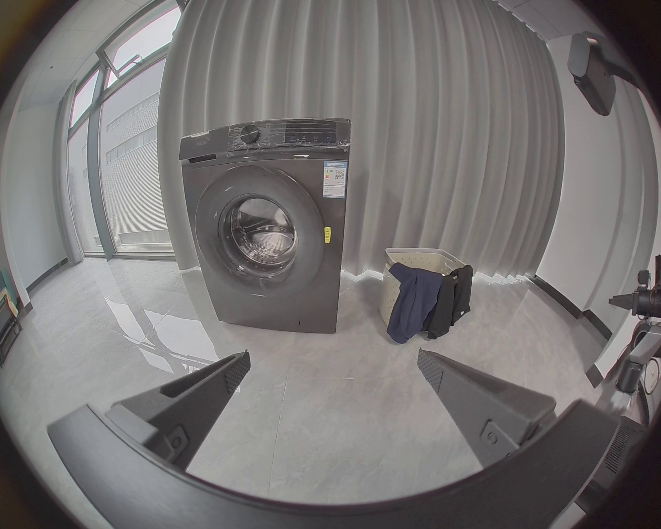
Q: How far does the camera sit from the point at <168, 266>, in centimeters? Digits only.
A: 131.5
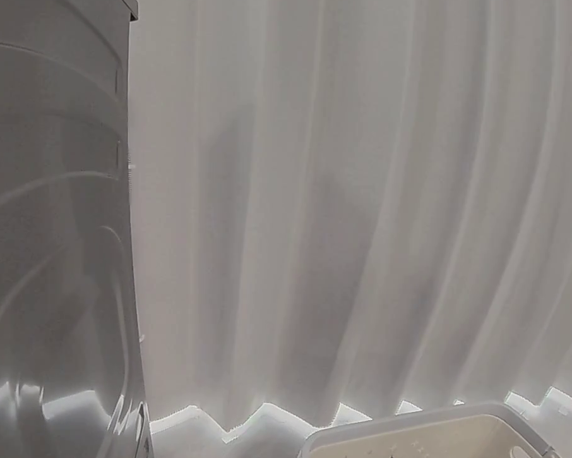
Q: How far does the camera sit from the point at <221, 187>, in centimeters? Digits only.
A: 58.3
